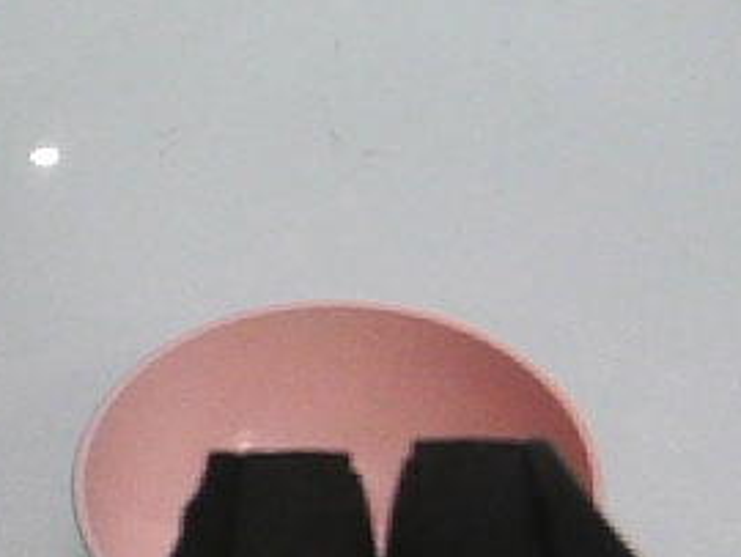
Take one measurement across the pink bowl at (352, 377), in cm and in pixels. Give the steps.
True size ≈ 13.3 cm
Edges: (75, 490), (535, 373)
Apparent size = √((535 − 75)² + (490 − 373)²) = 475 px
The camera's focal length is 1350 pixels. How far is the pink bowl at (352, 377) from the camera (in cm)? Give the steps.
Distance = focal length × true size / apparent size = 1350 × 13.3 / 475 = 37.8 cm
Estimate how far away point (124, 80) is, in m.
0.644
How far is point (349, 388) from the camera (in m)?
0.404
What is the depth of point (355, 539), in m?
0.098
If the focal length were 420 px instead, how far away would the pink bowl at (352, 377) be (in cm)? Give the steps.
Distance = focal length × true size / apparent size = 420 × 13.3 / 475 = 11.8 cm
